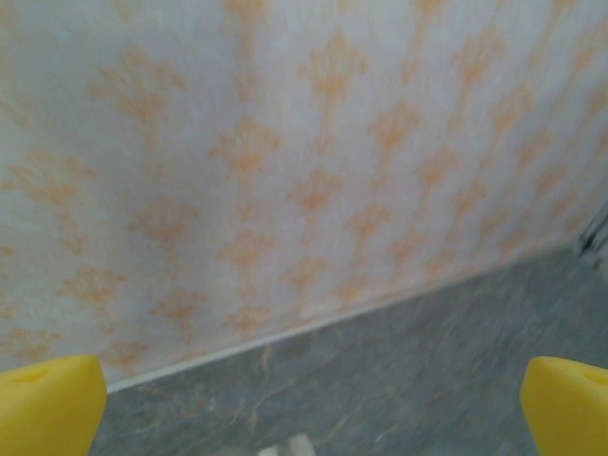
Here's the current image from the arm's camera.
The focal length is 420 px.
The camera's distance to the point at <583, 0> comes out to 36.7 cm.
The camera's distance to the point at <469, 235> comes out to 58.9 cm.
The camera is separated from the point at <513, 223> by 61.6 cm.
